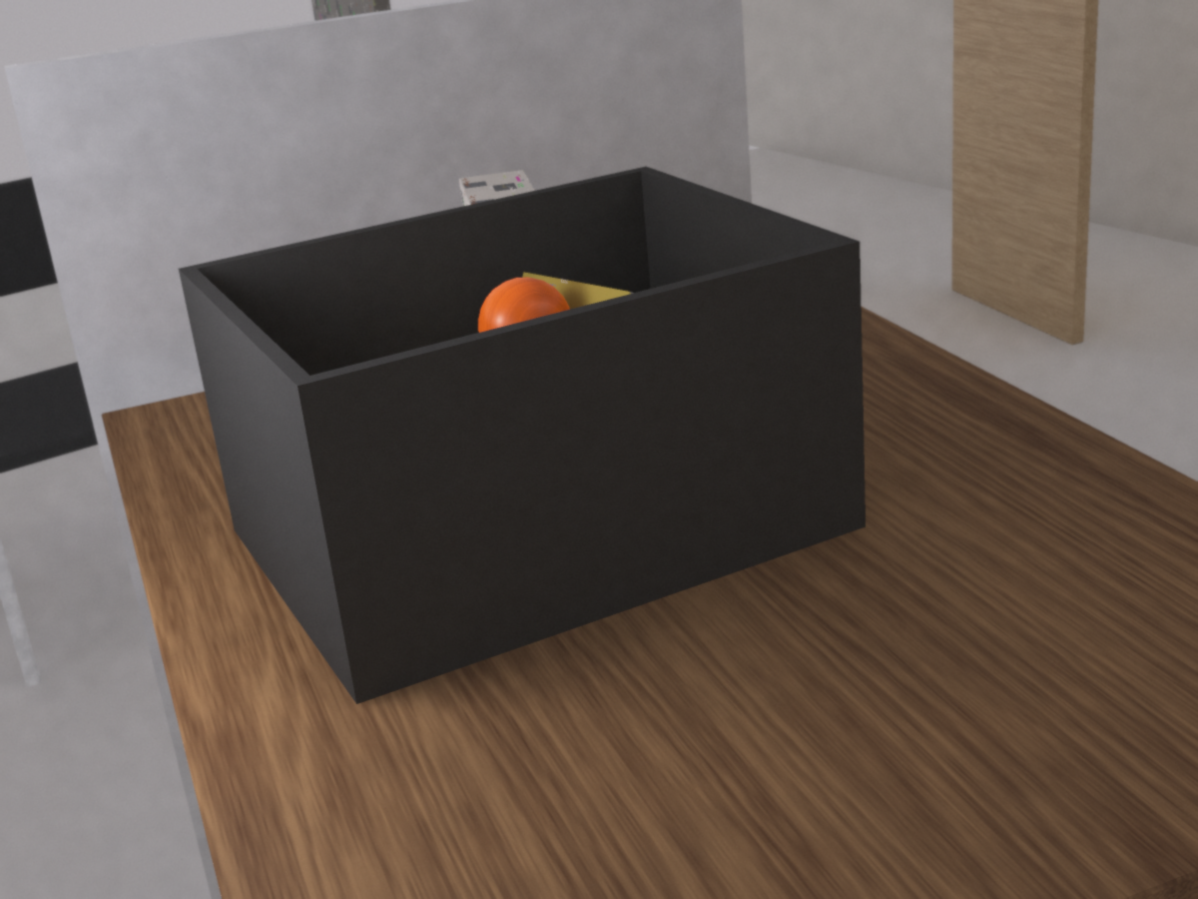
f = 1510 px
Which object has the greater depth, point (374, 65) or point (921, 515)?
Answer:
Point (374, 65)
what's the real distance point (758, 449) to point (374, 65)
Answer in mm.
Answer:
729 millimetres
Estimate the true distance between point (921, 515) and point (280, 544). Answer in mm.
Answer:
471 millimetres
Which would the camera see as farther away: point (693, 517) or point (1145, 828)?
Answer:
Point (693, 517)
Range to point (758, 449)? Answer in mm.
Answer:
1047 millimetres
Tell me how far into the scene point (280, 544) sits, measured from the camera. Answer in mm.
Answer:
1051 millimetres
Distance of point (1130, 233) from camera < 3000 millimetres?
Answer:
No
